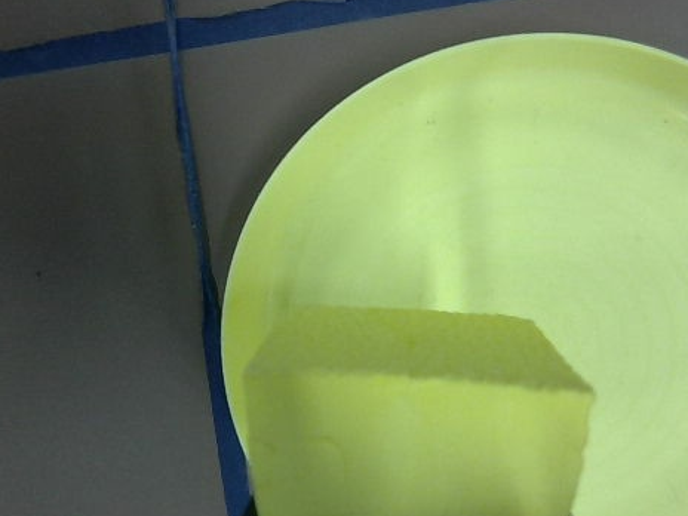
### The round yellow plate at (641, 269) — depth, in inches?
8.1 inches

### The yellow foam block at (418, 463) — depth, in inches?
4.6 inches

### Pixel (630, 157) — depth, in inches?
7.9 inches

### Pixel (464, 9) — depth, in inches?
8.2 inches

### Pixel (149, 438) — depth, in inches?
10.2 inches

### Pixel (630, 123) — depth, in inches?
7.8 inches

